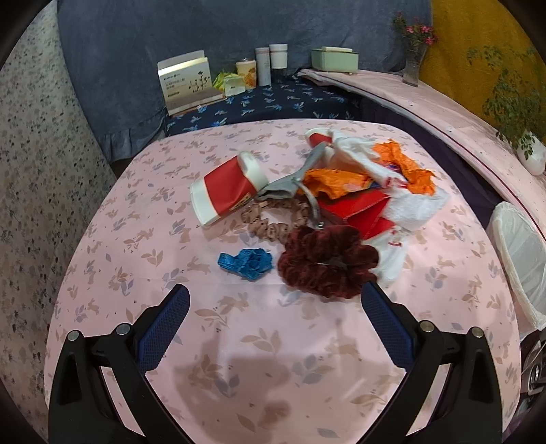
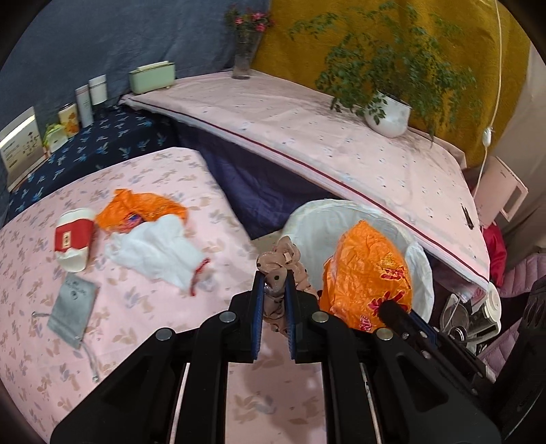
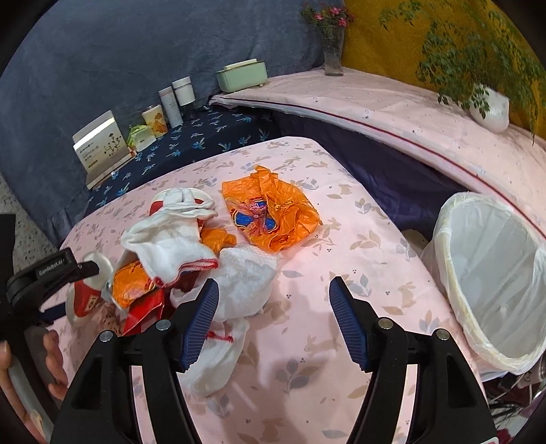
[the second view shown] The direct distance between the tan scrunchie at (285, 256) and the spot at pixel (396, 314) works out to 3.9 in.
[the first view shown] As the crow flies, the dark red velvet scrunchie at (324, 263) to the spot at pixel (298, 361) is 3.5 in.
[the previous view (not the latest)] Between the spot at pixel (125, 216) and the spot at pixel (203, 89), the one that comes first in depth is the spot at pixel (125, 216).
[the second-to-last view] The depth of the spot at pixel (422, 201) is 14.5 in.
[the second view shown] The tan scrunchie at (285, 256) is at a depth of 5.0 in.
